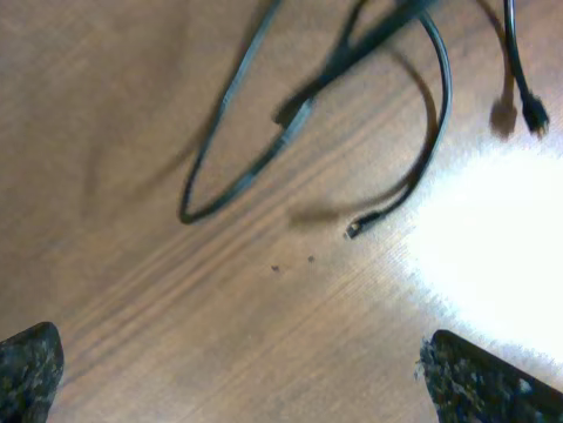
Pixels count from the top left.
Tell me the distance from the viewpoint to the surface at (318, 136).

About 0.275 meters

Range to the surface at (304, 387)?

About 0.276 meters

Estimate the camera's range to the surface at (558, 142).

About 0.296 meters

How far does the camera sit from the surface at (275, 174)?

About 0.272 meters

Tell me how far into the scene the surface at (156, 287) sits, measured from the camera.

About 0.263 meters

